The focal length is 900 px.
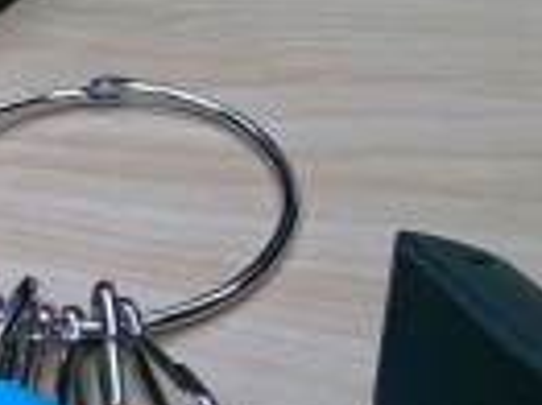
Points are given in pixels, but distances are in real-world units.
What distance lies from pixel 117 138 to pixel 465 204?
0.08m

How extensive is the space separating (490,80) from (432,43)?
0.071ft

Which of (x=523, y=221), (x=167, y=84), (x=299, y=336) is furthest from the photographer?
(x=167, y=84)

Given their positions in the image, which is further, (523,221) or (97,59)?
(97,59)

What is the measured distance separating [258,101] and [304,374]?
0.288ft

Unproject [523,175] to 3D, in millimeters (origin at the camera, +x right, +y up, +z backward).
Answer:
(54, 5, -214)

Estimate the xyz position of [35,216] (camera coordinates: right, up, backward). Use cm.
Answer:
(-5.3, -0.3, -19.8)

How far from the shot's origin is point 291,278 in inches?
7.33

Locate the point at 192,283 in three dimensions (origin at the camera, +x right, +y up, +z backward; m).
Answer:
(-0.016, -0.017, -0.184)

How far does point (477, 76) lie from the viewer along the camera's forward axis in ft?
0.80

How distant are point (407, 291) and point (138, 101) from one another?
14.7cm

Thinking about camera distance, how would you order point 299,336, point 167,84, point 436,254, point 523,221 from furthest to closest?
point 167,84 → point 523,221 → point 299,336 → point 436,254

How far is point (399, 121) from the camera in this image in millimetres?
229

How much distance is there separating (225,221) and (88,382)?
53mm

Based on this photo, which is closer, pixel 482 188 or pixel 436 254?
pixel 436 254

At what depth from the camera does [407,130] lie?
226 millimetres

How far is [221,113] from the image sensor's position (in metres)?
0.23

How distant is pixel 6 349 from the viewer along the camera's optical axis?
0.508 feet

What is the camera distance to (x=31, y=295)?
0.17 m

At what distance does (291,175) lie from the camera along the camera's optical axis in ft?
0.68

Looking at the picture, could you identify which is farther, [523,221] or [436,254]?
[523,221]

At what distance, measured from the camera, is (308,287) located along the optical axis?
0.605ft

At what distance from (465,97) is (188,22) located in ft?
0.26
